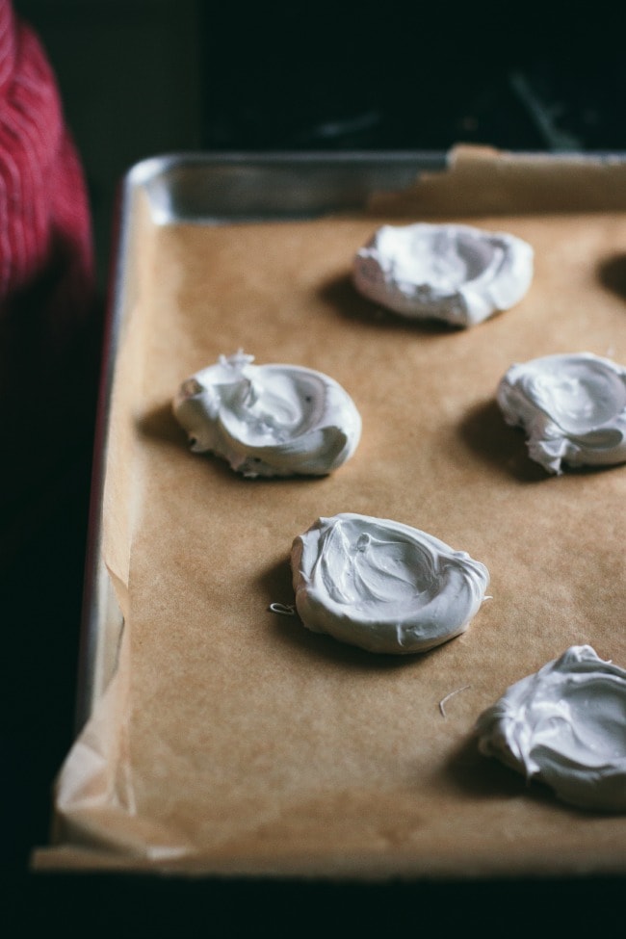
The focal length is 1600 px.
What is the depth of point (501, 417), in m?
0.784
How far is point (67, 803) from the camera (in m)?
0.578
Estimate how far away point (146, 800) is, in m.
0.608
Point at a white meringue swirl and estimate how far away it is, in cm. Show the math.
Position in the image: (383, 584)
Opposite edges: (291, 564), (480, 605)
Span in pixels = √((480 - 291)² + (605 - 564)²) = 193 px
True span ≈ 8.2 cm
Depth = focal length · true span / span in pixels = 1600 · 8.2 / 193 = 68.0 cm
